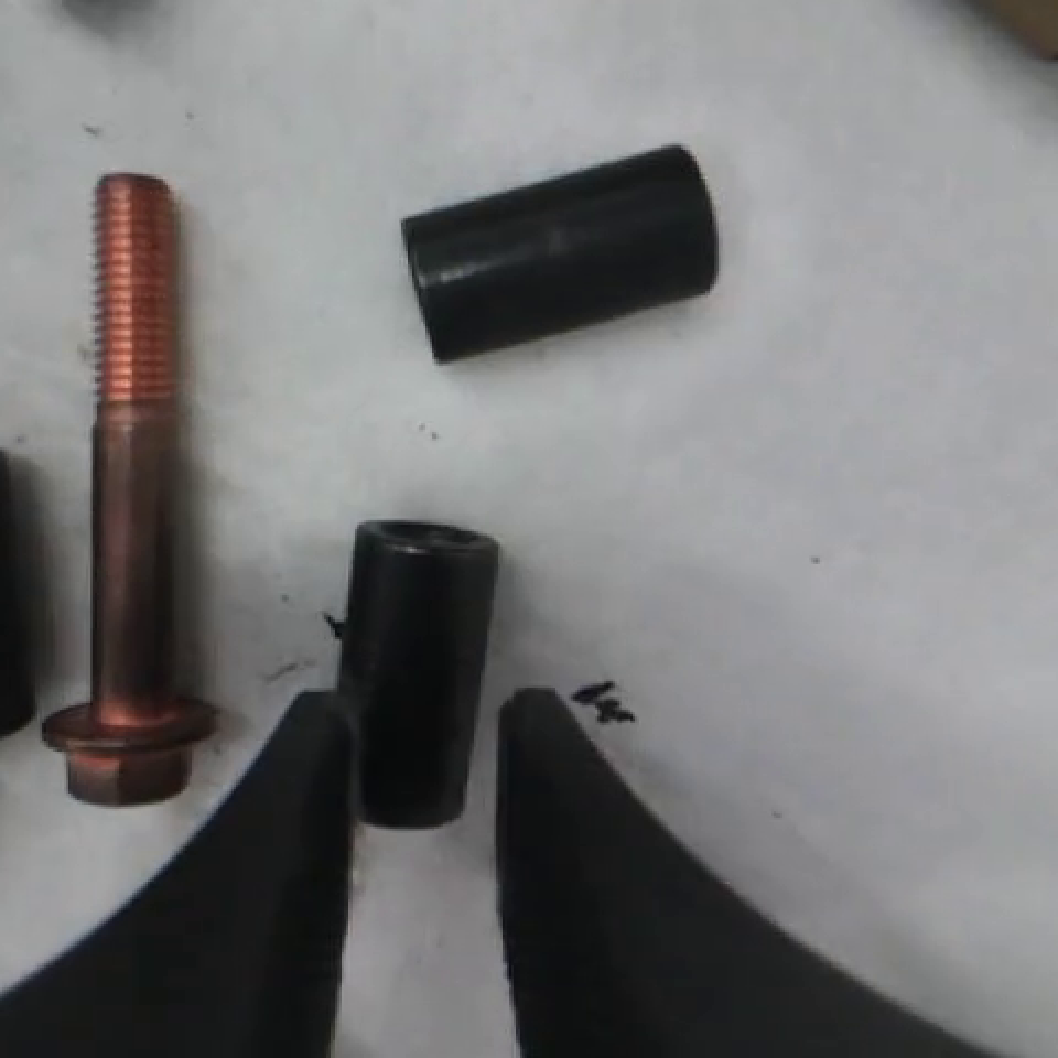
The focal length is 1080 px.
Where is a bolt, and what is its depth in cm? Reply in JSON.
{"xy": [126, 466], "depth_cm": 13.1}
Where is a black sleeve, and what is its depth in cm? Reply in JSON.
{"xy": [419, 651], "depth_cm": 12.5}
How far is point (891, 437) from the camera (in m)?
0.144
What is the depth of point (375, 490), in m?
0.142
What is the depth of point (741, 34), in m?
0.137
